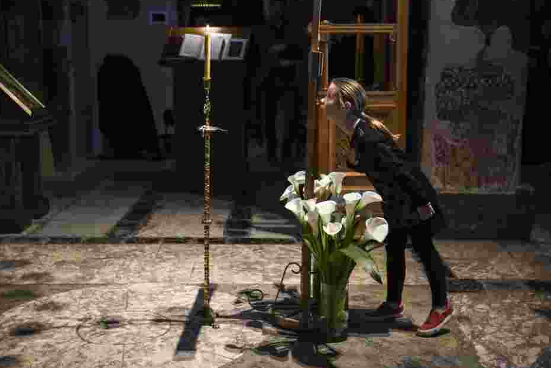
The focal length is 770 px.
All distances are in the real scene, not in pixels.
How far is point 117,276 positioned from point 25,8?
182 inches

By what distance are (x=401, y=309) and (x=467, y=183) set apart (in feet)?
7.15

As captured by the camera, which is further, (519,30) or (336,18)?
(336,18)

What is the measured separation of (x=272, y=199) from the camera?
8.01 meters

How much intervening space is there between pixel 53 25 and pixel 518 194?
607 cm

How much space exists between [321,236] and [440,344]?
0.83 metres

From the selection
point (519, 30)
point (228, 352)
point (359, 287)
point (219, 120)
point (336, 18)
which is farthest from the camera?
point (336, 18)

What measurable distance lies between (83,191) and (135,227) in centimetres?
193

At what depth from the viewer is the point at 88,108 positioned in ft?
35.9

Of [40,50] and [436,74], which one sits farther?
[40,50]

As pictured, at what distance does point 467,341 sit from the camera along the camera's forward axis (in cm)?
407

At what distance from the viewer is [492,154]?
6.25m

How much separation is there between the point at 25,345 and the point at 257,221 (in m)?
3.28

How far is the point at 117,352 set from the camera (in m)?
3.80

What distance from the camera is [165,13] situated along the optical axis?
1154cm

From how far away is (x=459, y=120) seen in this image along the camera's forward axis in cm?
621

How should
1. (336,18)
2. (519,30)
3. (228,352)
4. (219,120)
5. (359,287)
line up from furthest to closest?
(336,18)
(219,120)
(519,30)
(359,287)
(228,352)

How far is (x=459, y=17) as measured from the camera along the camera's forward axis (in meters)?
6.08

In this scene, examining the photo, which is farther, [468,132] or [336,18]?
[336,18]

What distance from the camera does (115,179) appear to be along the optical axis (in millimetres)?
9127

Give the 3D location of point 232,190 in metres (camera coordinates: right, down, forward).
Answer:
(-0.47, 0.07, 8.45)

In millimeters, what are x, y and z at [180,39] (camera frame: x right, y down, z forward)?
(-1044, -1581, 8367)

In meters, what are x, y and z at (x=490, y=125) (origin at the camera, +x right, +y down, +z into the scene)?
(1.74, -0.48, 6.21)
